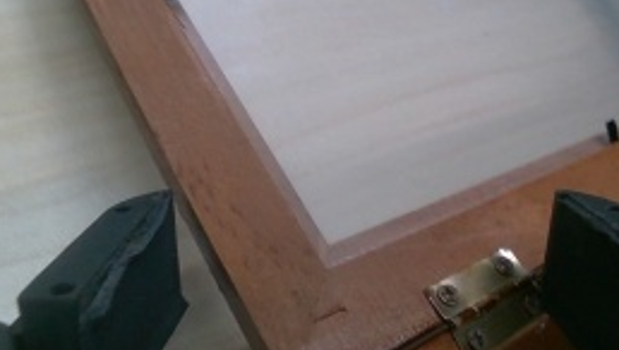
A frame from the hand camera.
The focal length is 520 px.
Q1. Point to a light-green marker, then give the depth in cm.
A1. not found

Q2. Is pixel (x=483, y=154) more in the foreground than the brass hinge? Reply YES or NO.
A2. NO

